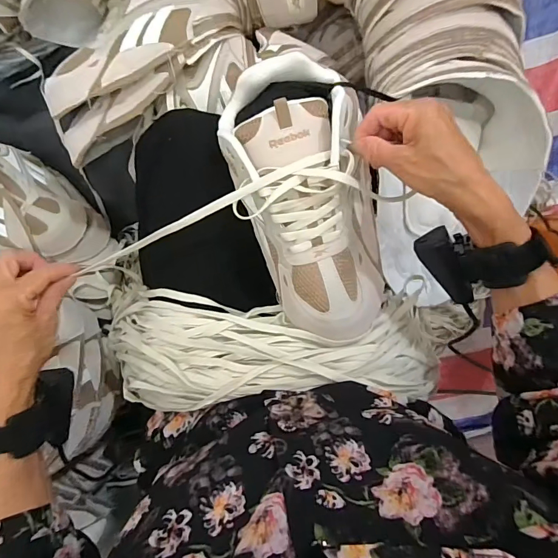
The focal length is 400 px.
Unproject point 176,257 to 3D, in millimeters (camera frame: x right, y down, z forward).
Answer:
(-128, -26, 488)

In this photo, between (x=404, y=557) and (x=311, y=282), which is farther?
(x=311, y=282)

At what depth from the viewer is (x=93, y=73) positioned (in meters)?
0.431

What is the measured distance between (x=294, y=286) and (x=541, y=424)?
0.225 meters

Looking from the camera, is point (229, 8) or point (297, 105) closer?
point (297, 105)

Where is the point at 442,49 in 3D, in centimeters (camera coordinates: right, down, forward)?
(16.6, -23.5, 42.0)

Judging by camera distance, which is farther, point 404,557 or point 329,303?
point 329,303

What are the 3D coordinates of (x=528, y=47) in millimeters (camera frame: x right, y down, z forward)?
(411, -382, 685)

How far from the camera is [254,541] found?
216 mm

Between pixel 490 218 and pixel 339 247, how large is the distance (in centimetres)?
12.7

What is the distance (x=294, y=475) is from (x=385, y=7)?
476 mm

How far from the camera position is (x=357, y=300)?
382 millimetres

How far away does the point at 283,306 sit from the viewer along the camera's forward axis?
415 millimetres

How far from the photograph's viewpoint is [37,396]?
0.344 m

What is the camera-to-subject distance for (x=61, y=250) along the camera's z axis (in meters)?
0.567

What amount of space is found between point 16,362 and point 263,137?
284 millimetres

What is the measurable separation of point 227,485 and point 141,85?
1.365 feet

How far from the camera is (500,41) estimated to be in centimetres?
43.5

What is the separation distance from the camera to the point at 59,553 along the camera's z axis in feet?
1.050

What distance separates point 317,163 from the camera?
0.363 meters

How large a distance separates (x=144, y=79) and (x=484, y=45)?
1.189 feet

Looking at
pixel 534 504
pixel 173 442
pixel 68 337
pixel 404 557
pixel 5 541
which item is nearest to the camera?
pixel 404 557

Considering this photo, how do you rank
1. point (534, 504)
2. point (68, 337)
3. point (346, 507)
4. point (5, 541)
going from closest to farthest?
point (534, 504), point (346, 507), point (5, 541), point (68, 337)
